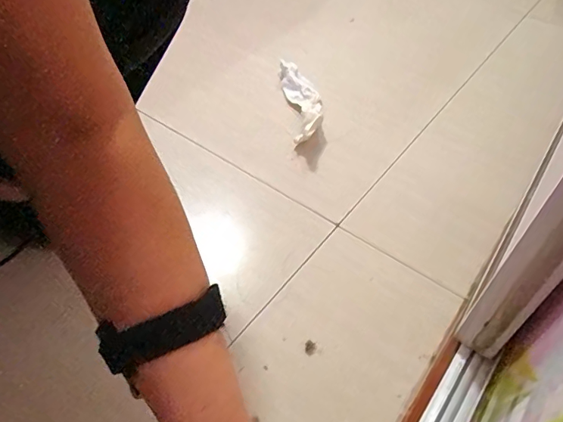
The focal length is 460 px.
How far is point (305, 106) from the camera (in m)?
0.775
